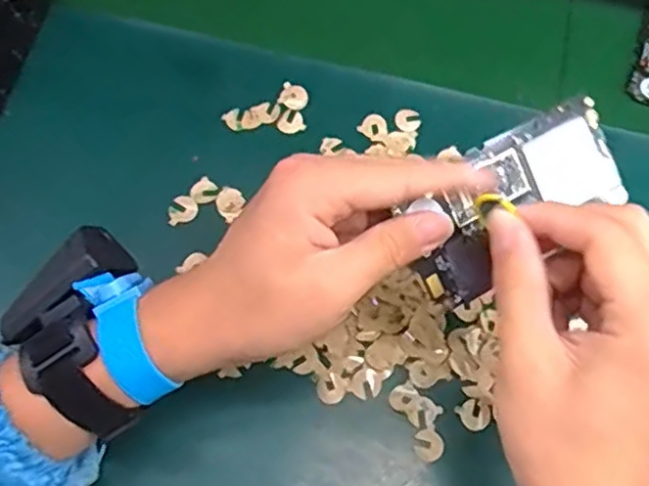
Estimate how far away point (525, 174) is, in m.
0.340
